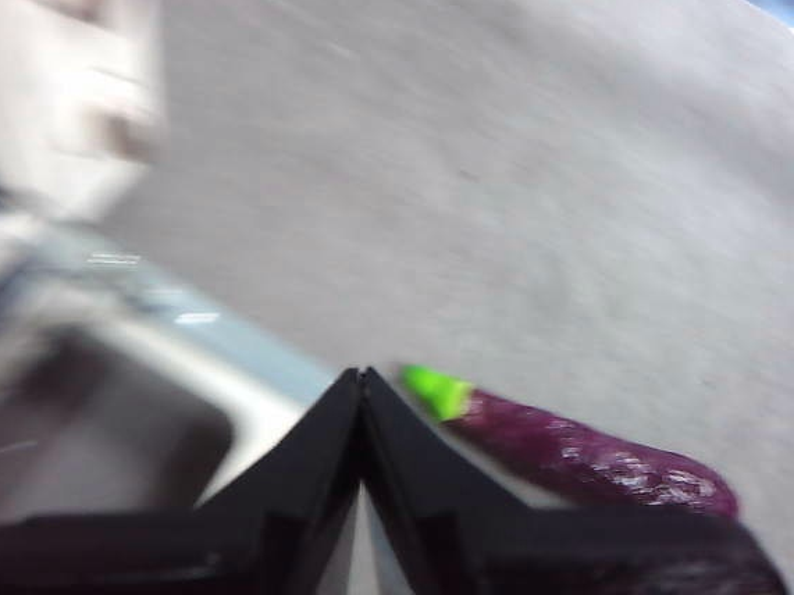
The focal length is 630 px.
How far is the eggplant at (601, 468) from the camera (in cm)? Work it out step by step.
True size ≈ 15.5 cm
Opposite edges: (431, 410), (735, 514)
Apparent size = √((735 - 431)² + (514 - 410)²) = 321 px
Depth = focal length × true size / apparent size = 630 × 15.5 / 321 = 30.4 cm
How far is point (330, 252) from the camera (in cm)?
35.4
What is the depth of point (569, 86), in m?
0.478
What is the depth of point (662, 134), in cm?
47.8
